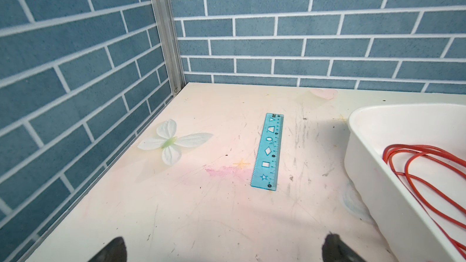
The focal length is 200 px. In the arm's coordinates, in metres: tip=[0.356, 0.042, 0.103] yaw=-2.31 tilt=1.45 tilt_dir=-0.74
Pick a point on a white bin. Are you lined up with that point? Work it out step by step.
White bin: at (377, 133)
Spot straight below the gripper: below the picture
Offset right in the picture: about 0.201 m
Offset up in the picture: about 0.158 m
Picture right, in the arm's axes = (cos(yaw), sin(yaw)) = (cos(-2.31), sin(-2.31)) = (-0.674, -0.739)
Picture up, in the arm's axes = (-sin(yaw), cos(yaw)) = (0.739, -0.674)
Move = offset right * picture right + offset up * picture up = 0.201 * (-0.674, -0.739) + 0.158 * (0.739, -0.674) = (-0.019, -0.255) m
Goal = tip + move = (0.356, 0.042) + (-0.019, -0.255) = (0.337, -0.213) m
Length of the move = sqrt((-0.019)^2 + (-0.255)^2) = 0.256 m
Lined up (within 0.02 m)? 0.256 >= 0.02, so no
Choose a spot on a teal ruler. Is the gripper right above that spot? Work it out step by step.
Teal ruler: at (267, 150)
Spot straight below the gripper: below the picture
Offset right in the picture: about 0.067 m
Offset up in the picture: about 0.173 m
Picture right, in the arm's axes = (cos(yaw), sin(yaw)) = (cos(-2.31), sin(-2.31)) = (-0.674, -0.739)
Picture up, in the arm's axes = (-sin(yaw), cos(yaw)) = (0.739, -0.674)
Move = offset right * picture right + offset up * picture up = 0.067 * (-0.674, -0.739) + 0.173 * (0.739, -0.674) = (0.083, -0.166) m
Goal = tip + move = (0.356, 0.042) + (0.083, -0.166) = (0.439, -0.124) m
Length of the move = sqrt(0.083^2 + (-0.166)^2) = 0.186 m
Lined up (within 0.02 m)? 0.186 >= 0.02, so no
